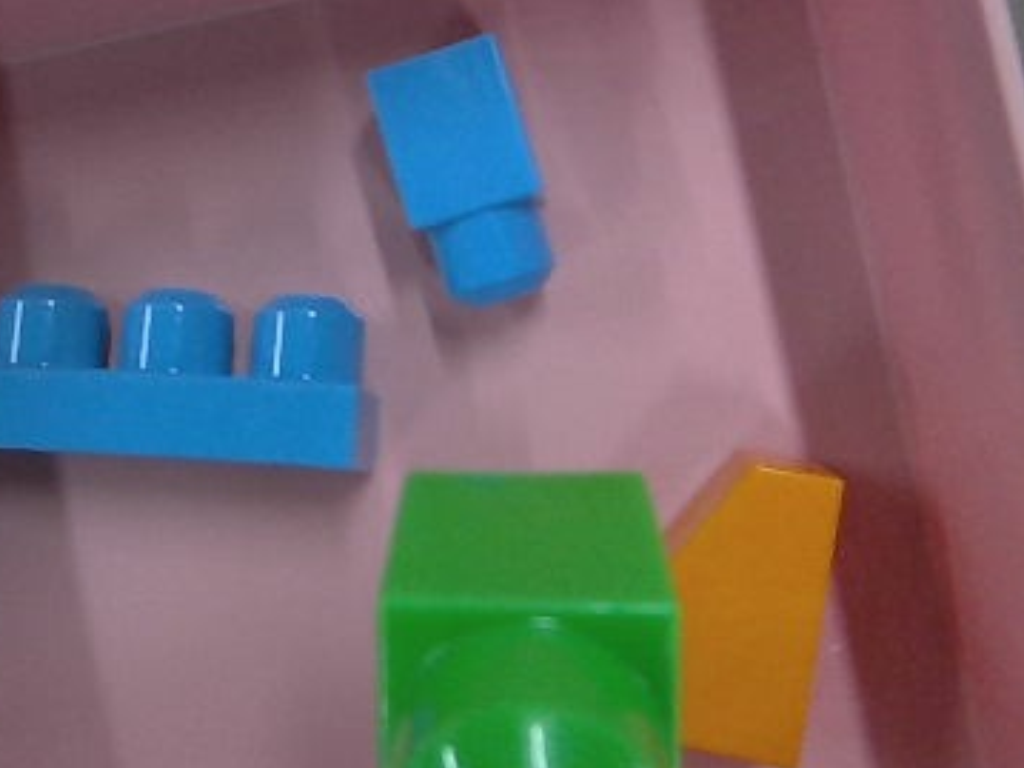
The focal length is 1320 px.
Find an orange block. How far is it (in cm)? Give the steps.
Location: (751, 541)
Edge pixels: (718, 751), (764, 463)
Span in pixels = √((764 − 718)² + (751 − 463)²) = 292 px
Real span ≈ 6.2 cm
Depth = focal length × real span / span in pixels = 1320 × 6.2 / 292 = 28.0 cm
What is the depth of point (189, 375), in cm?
30.7
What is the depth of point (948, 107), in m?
0.246
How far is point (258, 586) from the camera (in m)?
0.329
